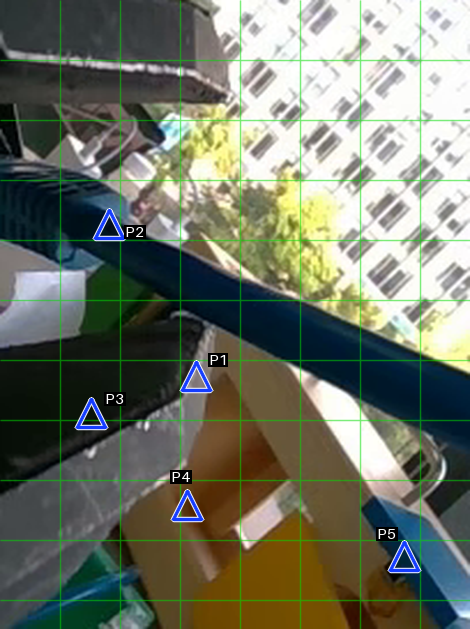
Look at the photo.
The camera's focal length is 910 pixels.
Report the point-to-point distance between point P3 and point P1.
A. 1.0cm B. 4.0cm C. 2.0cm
C.
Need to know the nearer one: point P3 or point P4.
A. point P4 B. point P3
B.
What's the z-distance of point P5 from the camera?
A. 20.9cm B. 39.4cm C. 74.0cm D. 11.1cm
B.
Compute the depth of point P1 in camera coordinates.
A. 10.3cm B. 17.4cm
A.
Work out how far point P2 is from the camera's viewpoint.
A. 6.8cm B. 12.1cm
B.
